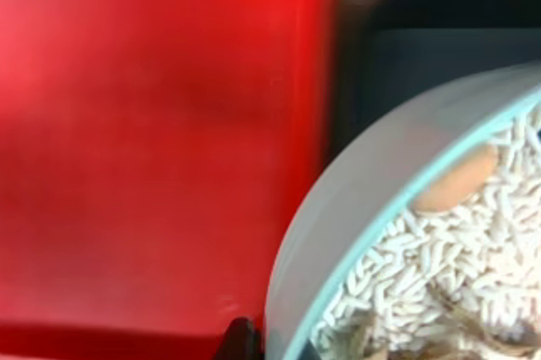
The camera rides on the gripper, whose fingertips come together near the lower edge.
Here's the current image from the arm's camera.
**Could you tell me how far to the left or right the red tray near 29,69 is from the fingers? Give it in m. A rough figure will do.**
0.11 m left, roughly.

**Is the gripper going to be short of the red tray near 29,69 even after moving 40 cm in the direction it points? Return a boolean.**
False

